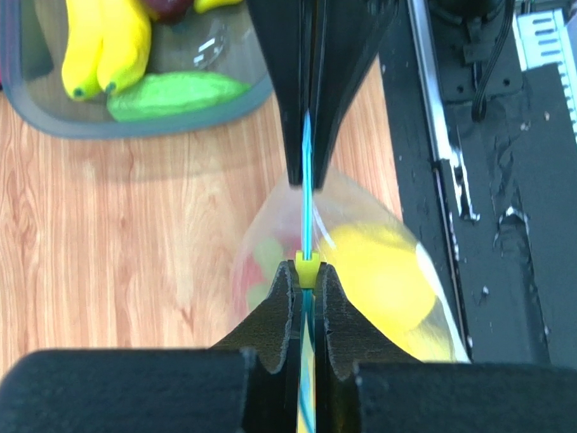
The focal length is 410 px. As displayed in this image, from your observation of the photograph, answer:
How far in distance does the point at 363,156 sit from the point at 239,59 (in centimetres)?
15.5

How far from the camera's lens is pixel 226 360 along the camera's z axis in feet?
0.109

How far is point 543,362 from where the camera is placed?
1.040 feet

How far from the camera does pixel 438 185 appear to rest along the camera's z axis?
36.3cm

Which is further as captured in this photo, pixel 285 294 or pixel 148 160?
pixel 148 160

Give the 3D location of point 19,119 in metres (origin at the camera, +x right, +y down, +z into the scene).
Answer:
(-0.276, -0.100, 0.439)

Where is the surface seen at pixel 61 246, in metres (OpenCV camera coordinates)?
(-0.220, 0.029, 0.410)

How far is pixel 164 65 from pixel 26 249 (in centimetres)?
22.6

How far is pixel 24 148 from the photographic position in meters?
0.433

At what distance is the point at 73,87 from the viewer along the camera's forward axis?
0.333 meters

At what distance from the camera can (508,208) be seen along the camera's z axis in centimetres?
34.3

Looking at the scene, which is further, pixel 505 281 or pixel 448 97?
pixel 448 97

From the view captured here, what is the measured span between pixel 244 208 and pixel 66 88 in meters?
0.171

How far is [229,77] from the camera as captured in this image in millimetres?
405

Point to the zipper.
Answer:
(306, 173)

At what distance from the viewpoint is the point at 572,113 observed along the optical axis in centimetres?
34.4

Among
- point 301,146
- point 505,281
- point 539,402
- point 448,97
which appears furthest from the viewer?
point 448,97
